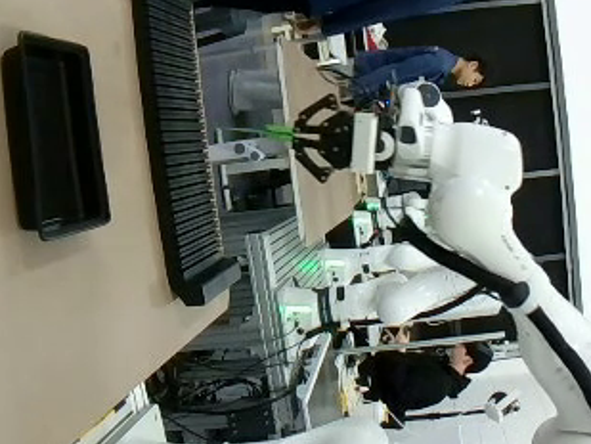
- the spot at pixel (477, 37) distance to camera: 17.0 feet
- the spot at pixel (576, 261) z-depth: 16.6 feet
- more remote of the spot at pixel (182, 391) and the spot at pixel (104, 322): the spot at pixel (182, 391)
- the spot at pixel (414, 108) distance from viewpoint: 2.9 feet
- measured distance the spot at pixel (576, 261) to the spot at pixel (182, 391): 12.1 feet
